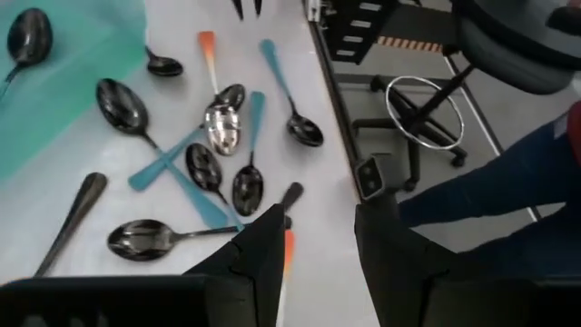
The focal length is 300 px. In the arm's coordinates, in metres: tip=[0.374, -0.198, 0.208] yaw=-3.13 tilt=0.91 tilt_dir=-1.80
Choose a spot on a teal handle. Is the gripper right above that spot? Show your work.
Teal handle: pixel (267, 44)
Going straight down, the gripper lands at: (243, 290)
Offset right in the image ≈ 0.006 m
Offset up in the image ≈ 0.338 m
Image right, in the arm's axes = (cos(yaw), sin(yaw)) = (cos(-3.13), sin(-3.13)) = (-1.000, -0.012)
Image up, in the arm's axes = (-sin(yaw), cos(yaw)) = (0.012, -1.000)
Move = offset right · image right + offset up · image up = 0.006 · (-1.000, -0.012) + 0.338 · (0.012, -1.000) = (-0.002, -0.338) m
New position = tip + move = (0.374, -0.198) + (-0.002, -0.338) = (0.372, -0.536) m
Distance to move = √((-0.002)² + (-0.338)²) = 0.338 m
Lined up (within 0.02 m)? 0.338 ≥ 0.02, so no
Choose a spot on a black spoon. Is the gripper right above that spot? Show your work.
Black spoon: pixel (31, 30)
Going straight down, the gripper lands at: (243, 290)
Offset right in the image ≈ -0.250 m
Offset up in the image ≈ 0.244 m
Image right, in the arm's axes = (cos(yaw), sin(yaw)) = (cos(-3.13), sin(-3.13)) = (-1.000, -0.012)
Image up, in the arm's axes = (-sin(yaw), cos(yaw)) = (0.012, -1.000)
Move = offset right · image right + offset up · image up = -0.250 · (-1.000, -0.012) + 0.244 · (0.012, -1.000) = (0.253, -0.241) m
New position = tip + move = (0.374, -0.198) + (0.253, -0.241) = (0.627, -0.439) m
Distance to move = √(0.253² + (-0.241)²) = 0.349 m
Lined up (within 0.02 m)? 0.349 ≥ 0.02, so no
